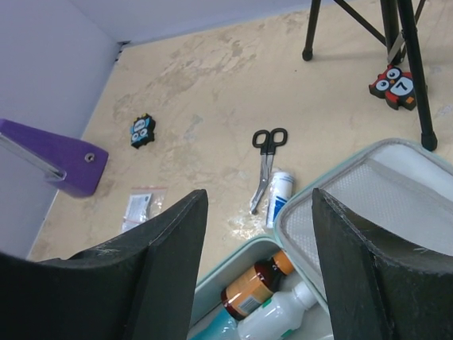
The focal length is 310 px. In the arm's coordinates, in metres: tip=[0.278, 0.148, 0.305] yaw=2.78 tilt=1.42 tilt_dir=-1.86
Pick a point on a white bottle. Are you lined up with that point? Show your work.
White bottle: at (278, 317)
Where the gripper would land if lowered vertically: (366, 282)
Error right in the image ~ -0.095 m
Error up in the image ~ -0.038 m
Image right, in the arm's axes = (cos(yaw), sin(yaw)) = (cos(2.78), sin(2.78)) = (-0.935, 0.354)
Image up, in the arm's axes = (-sin(yaw), cos(yaw)) = (-0.354, -0.935)
Move = error right * image right + error up * image up = -0.095 * (-0.935, 0.354) + (-0.038) * (-0.354, -0.935) = (0.102, 0.002) m
Target = tip + move = (0.278, 0.148) + (0.102, 0.002) = (0.380, 0.150) m
Distance to move = sqrt(0.102**2 + 0.002**2) = 0.102 m
Lined up (within 0.02 m)? 0.102 >= 0.02, so no
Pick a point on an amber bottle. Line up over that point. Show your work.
Amber bottle: at (255, 287)
Where the gripper would land if lowered vertically: (366, 282)
Error right in the image ~ -0.123 m
Error up in the image ~ -0.004 m
Image right, in the arm's axes = (cos(yaw), sin(yaw)) = (cos(2.78), sin(2.78)) = (-0.935, 0.354)
Image up, in the arm's axes = (-sin(yaw), cos(yaw)) = (-0.354, -0.935)
Move = error right * image right + error up * image up = -0.123 * (-0.935, 0.354) + (-0.004) * (-0.354, -0.935) = (0.116, -0.040) m
Target = tip + move = (0.278, 0.148) + (0.116, -0.040) = (0.394, 0.108) m
Distance to move = sqrt(0.116**2 + (-0.040)**2) = 0.123 m
Lined up before moving (within 0.02 m)? 0.123 >= 0.02, so no
